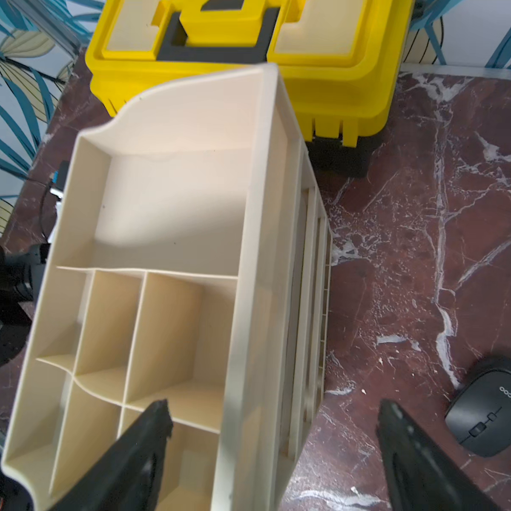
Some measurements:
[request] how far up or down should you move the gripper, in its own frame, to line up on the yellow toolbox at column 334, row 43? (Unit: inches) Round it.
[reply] up: 5 inches
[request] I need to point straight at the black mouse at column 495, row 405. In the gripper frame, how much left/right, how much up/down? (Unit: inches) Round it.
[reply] right: 9 inches; down: 7 inches
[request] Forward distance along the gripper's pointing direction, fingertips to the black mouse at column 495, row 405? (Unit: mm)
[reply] 133 millimetres
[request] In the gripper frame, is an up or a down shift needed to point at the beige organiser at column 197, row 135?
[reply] up
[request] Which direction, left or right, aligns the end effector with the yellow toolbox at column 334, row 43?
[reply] right
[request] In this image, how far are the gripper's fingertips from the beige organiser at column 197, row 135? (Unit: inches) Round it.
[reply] 6 inches
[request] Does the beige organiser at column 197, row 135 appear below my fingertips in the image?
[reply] no
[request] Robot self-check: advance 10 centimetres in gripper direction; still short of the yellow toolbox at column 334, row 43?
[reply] yes
